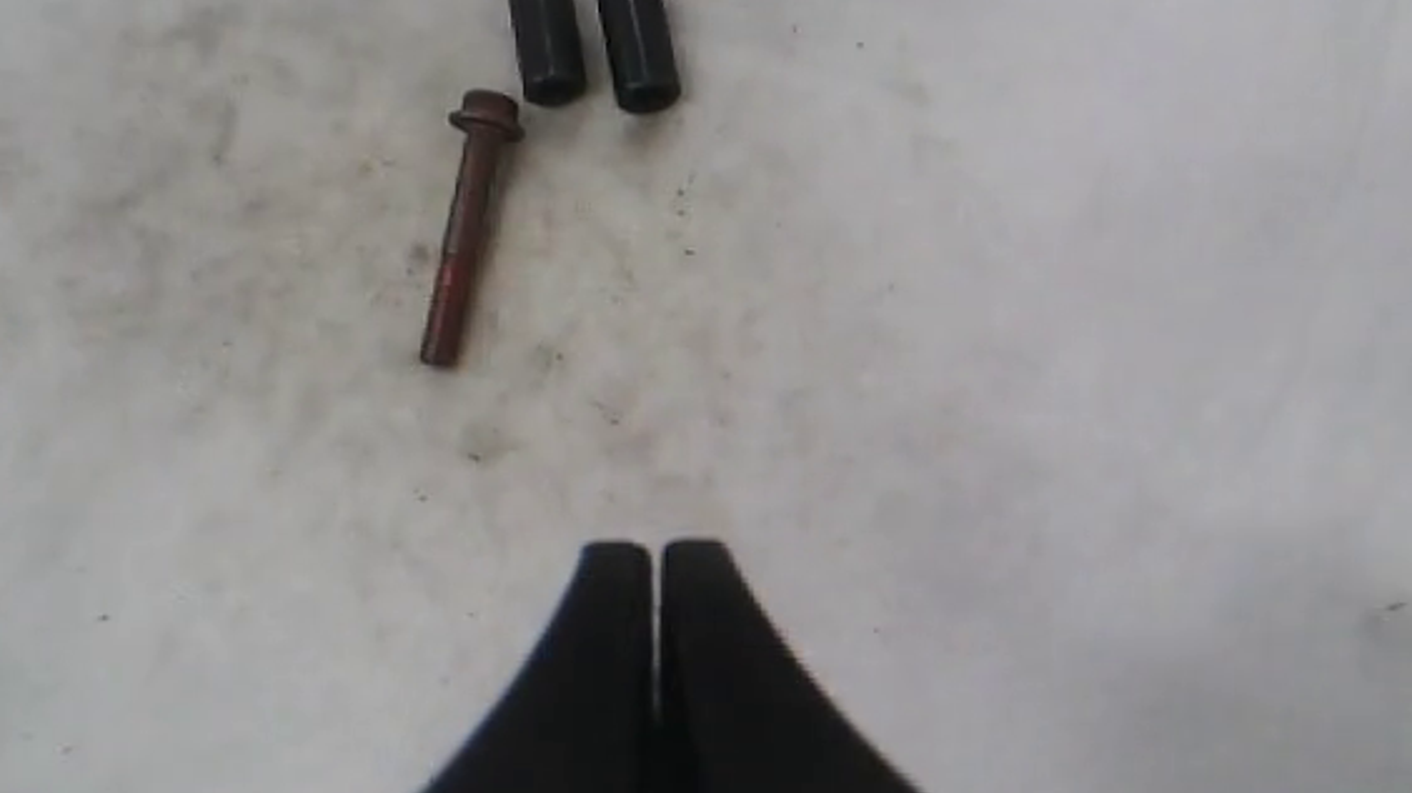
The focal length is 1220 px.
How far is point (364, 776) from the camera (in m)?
0.295
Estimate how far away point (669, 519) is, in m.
0.302
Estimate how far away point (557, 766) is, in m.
0.077
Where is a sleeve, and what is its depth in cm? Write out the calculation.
Pixel: (549, 38)
Edge pixels: (516, 43), (578, 33)
Span in pixels = √((578 − 516)² + (43 − 33)²) = 63 px
Real span ≈ 1.7 cm
Depth = focal length × real span ÷ span in pixels = 1220 × 1.7 ÷ 63 = 32.9 cm
